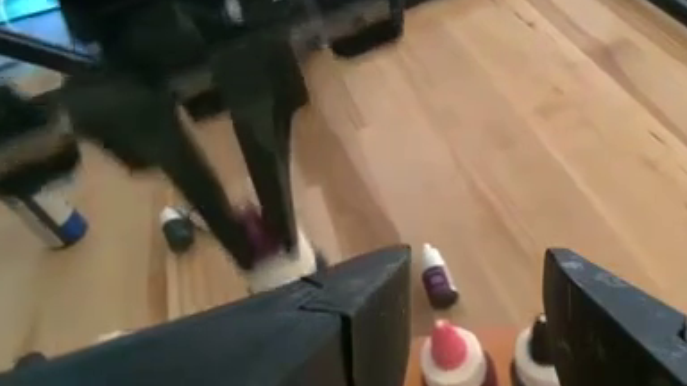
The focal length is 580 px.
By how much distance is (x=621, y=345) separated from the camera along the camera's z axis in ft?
0.226

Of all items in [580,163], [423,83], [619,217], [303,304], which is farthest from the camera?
[423,83]

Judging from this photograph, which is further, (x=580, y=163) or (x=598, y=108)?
(x=598, y=108)

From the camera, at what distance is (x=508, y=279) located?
0.374 m

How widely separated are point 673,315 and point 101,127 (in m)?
0.195

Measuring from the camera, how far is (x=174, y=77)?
0.226m

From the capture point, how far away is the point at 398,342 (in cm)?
8.9

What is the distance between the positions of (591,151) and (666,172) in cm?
5.8

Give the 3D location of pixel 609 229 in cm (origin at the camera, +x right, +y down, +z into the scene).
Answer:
(18.1, 2.5, 37.4)

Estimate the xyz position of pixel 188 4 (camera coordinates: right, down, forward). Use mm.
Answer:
(-57, -71, 225)

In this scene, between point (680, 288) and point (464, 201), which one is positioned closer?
point (680, 288)

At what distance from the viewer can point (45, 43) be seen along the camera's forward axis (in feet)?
2.001

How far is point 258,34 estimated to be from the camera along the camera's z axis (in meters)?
0.222

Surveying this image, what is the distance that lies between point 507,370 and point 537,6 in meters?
0.402

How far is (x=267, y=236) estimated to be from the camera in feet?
0.711

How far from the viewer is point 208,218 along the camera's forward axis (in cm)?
21.7

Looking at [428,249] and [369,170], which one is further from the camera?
[369,170]

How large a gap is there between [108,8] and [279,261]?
0.362ft

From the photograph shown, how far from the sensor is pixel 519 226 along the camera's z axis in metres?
0.400

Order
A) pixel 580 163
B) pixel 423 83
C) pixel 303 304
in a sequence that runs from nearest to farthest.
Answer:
pixel 303 304 → pixel 580 163 → pixel 423 83

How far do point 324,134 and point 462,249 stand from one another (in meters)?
0.191

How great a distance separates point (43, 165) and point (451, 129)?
1.057 feet

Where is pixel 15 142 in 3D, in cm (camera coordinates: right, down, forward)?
(-11.7, -1.9, 22.8)
